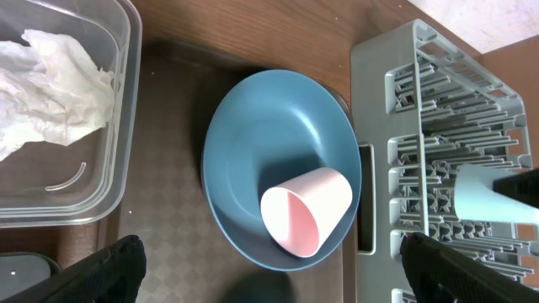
### What is the two-direction offset between the gripper axis and the white tissue at pixel (56,93)?
The sideways and vertical offset from the gripper's axis to the white tissue at pixel (56,93) is 12.8 cm to the left and 3.2 cm up.

### In the approach direction, what's the distance between the fingertips and the white tissue at pixel (56,93)?
The white tissue at pixel (56,93) lies ahead of the gripper tips, along the gripper axis, by 9.0 cm.

